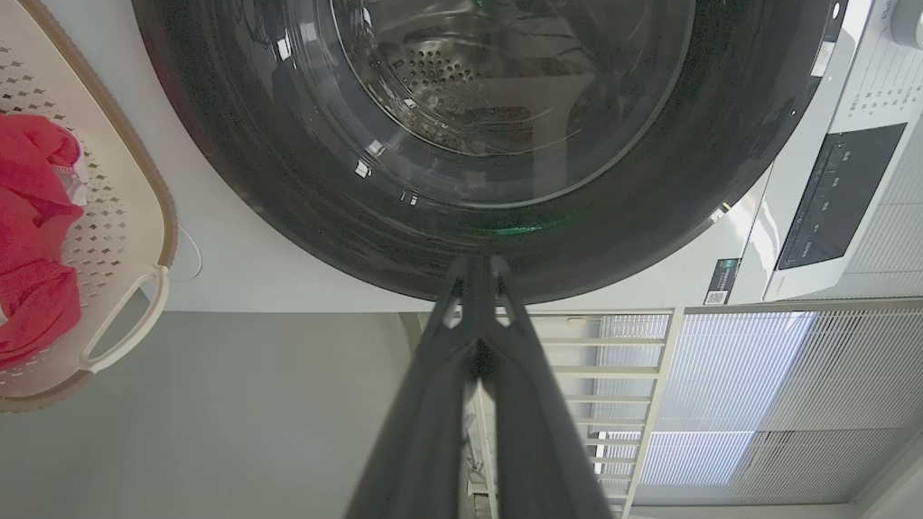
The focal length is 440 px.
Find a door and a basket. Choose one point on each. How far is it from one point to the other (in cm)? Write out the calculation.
Door: pixel (199, 108), depth: about 32.3 cm
Basket: pixel (153, 189), depth: about 39.4 cm
Offset in the image plane: about 10.8 cm
Depth offset = 39.4 - 32.3 = 7.1 cm
Distance = sqrt(offset in the image plane^2 + depth offset^2) = sqrt(10.8^2 + 7.1^2) = 12.9 cm
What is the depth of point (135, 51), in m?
0.336
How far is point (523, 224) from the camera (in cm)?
38.7
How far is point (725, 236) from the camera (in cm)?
41.5
